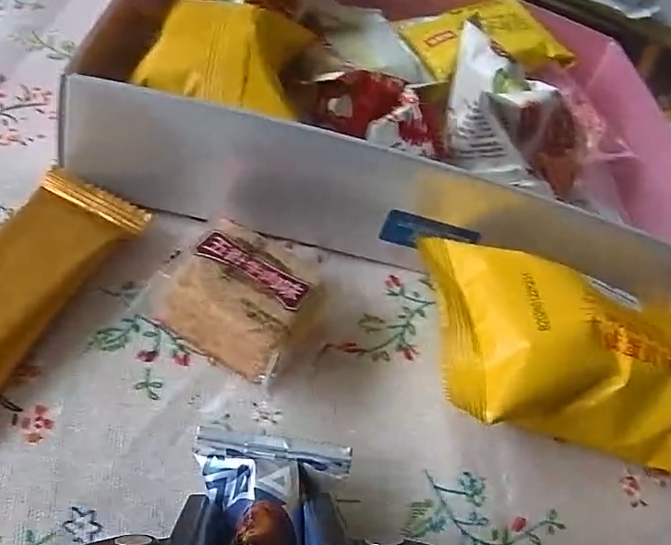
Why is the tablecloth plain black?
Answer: It isn't; it's pale with a floral pattern.
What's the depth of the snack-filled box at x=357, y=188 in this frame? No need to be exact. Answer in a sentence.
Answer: Its depth is about 21 centimeters.
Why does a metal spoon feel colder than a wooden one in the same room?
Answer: Metal conducts heat away from your hand faster than wood does.
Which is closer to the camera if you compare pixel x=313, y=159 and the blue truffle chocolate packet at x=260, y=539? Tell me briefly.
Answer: Should be the blue truffle chocolate packet at x=260, y=539.
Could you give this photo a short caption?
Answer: A gripper reaches in among colourful wrapped treats on a flowery table.
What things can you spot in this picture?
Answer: There is an open box of wrapped snacks, several loose snack packets, a floral tablecloth and a gripper at the bottom edge.
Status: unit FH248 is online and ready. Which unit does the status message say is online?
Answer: FH248
